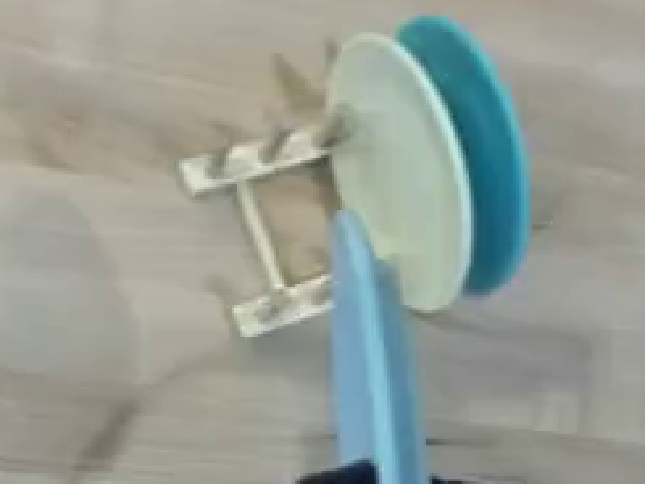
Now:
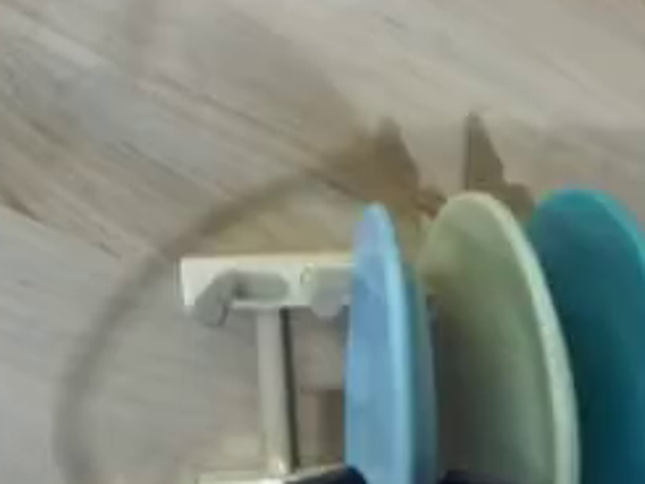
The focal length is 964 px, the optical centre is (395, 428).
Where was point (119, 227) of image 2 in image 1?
[132, 163]
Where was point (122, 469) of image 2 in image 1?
[177, 323]
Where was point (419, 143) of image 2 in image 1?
[302, 64]
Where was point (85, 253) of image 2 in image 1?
[115, 186]
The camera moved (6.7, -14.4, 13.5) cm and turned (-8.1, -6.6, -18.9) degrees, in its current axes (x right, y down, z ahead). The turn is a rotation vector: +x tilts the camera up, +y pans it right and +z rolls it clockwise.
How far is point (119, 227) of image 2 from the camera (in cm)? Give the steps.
In image 1: (132, 163)
Lens distortion: small
Without the rotation = (132, 163) rotated by (8.1, 6.6, 18.9) degrees = (361, -38)
Shift in y = -38 - 227 = -265 px
Pixels from centre = -38 - 428 = -466 px
Depth = (focal length * move down - pixels from centre * move ahead) / shift = (964 * (-14.4) - (-466) * 13.5) / (-265) = (-13881.6 - (-6291)) / (-265) = -7590.6 / (-265) = 28.6 cm
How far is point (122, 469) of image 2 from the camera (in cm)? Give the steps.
In image 1: (177, 323)
Lens distortion: small
Without the rotation = (177, 323) rotated by (8.1, 6.6, 18.9) degrees = (353, 139)
Shift in y = 139 - 469 = -330 px
Pixels from centre = 139 - 428 = -289 px
Depth = (focal length * move down - pixels from centre * move ahead) / shift = (964 * (-14.4) - (-289) * 13.5) / (-330) = (-13881.6 - (-3901.5)) / (-330) = -9980.1 / (-330) = 30.2 cm
